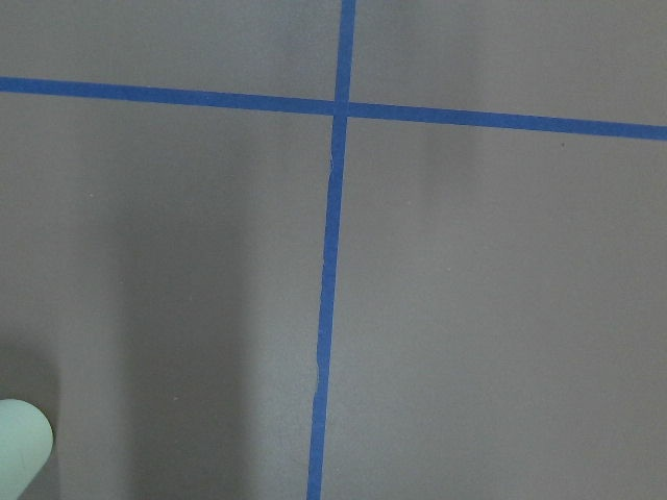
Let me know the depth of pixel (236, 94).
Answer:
33.8 centimeters
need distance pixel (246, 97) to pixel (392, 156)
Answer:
11.1 centimeters
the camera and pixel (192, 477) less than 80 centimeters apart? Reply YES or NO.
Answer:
YES
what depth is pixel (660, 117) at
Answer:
35.1 centimeters
